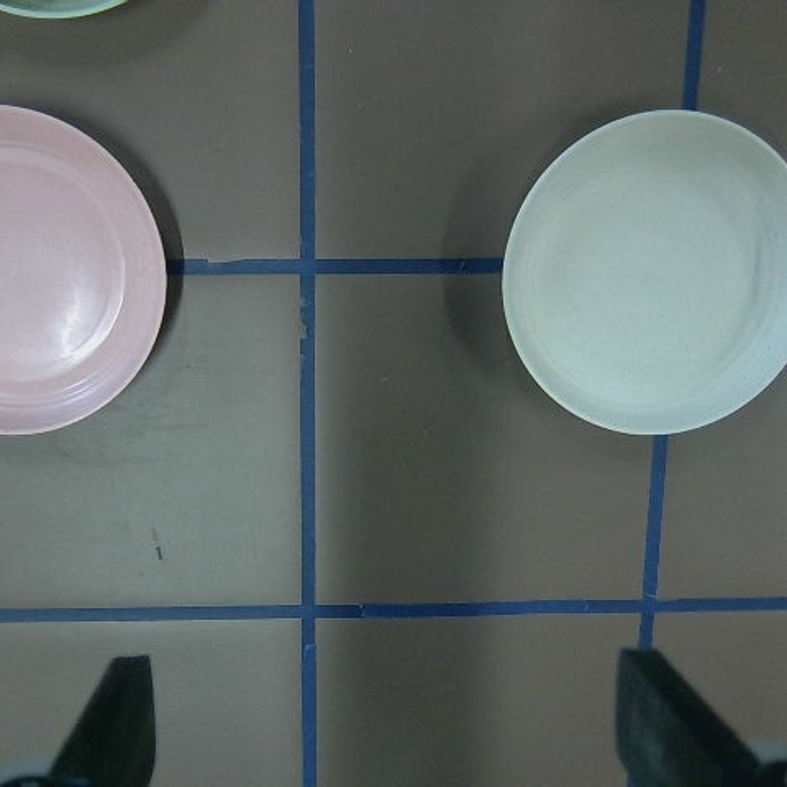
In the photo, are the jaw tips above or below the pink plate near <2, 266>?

below

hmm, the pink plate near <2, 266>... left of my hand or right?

left

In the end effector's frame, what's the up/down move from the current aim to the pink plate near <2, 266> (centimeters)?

up: 10.3

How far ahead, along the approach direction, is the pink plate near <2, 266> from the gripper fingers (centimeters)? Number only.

34.0

